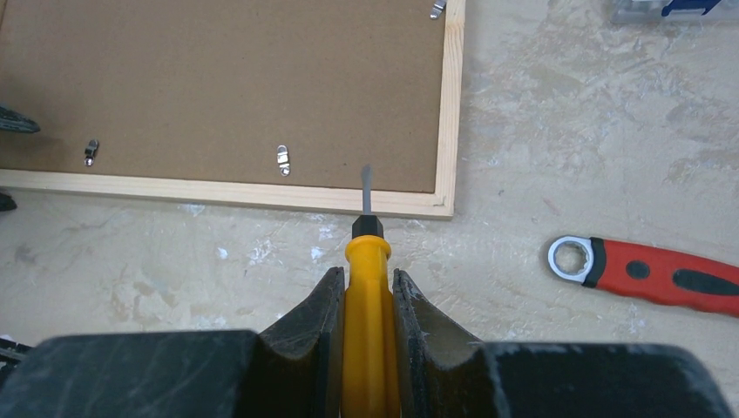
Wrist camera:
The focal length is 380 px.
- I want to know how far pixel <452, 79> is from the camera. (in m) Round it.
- Maybe 0.28 meters.
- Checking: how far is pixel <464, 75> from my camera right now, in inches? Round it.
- Close to 12 inches.
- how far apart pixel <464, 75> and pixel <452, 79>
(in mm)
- Estimated: 15 millimeters.
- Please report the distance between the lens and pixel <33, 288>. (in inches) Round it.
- 12 inches.
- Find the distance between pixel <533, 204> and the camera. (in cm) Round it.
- It's about 27 centimeters away.
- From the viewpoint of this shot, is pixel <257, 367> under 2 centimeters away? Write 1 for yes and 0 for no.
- 0
